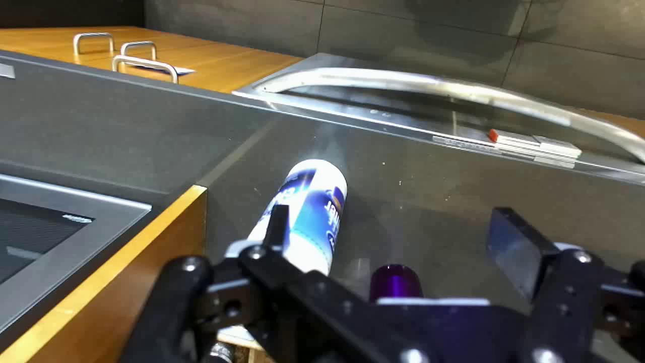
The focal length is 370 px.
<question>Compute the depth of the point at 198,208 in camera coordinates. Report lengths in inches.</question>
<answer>18.7 inches</answer>
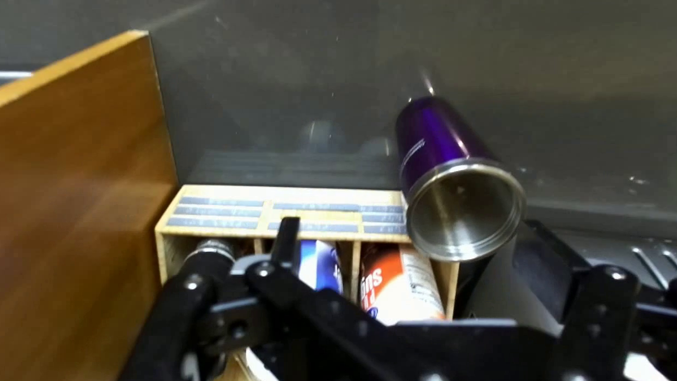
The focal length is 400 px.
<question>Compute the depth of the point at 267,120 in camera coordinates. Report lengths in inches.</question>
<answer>16.4 inches</answer>
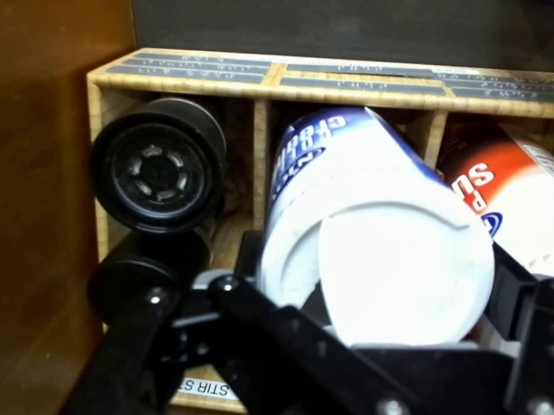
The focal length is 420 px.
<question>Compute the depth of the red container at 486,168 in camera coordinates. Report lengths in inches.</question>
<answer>8.5 inches</answer>
